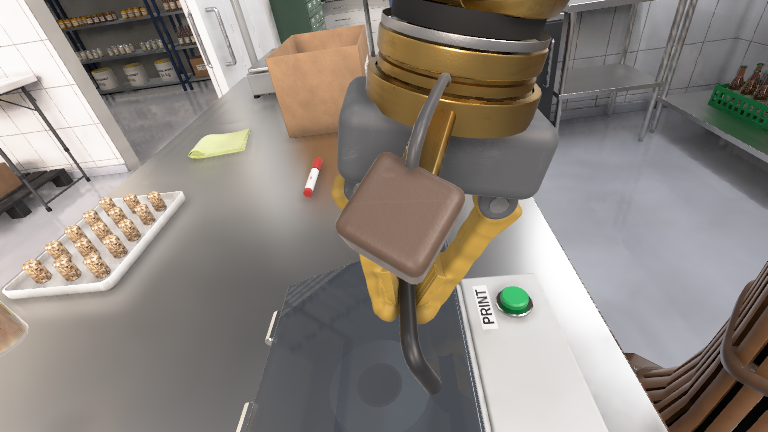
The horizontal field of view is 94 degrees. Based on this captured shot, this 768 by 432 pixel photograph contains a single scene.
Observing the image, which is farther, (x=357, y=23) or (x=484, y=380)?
(x=357, y=23)

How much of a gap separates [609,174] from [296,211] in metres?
2.168

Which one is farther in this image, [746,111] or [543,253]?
[746,111]

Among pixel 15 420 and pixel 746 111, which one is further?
pixel 746 111

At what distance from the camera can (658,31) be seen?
2503 mm

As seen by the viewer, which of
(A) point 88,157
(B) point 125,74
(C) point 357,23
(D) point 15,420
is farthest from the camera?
(B) point 125,74

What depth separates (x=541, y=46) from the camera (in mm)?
120

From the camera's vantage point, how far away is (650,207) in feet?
6.222

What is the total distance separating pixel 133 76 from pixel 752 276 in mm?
6869

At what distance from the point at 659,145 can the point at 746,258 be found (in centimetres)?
107.8

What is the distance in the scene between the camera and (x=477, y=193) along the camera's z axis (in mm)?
153

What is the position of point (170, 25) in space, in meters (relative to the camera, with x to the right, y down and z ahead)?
(-3.112, -2.777, 5.265)

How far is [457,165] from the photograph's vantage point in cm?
14.4

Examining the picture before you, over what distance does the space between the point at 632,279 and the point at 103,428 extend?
5.862 ft

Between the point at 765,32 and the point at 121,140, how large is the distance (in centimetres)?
483.0

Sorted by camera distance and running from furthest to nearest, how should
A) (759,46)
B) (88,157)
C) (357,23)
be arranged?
(357,23)
(88,157)
(759,46)

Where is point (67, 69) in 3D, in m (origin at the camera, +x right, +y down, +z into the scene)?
(-2.366, -1.095, 2.700)

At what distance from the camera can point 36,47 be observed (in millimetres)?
2609

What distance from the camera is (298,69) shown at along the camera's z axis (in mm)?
850

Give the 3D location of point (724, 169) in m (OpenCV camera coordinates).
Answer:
(1.955, -0.267, 2.073)

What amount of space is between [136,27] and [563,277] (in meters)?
6.794

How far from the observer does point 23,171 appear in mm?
3221

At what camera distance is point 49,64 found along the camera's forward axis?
2.678m
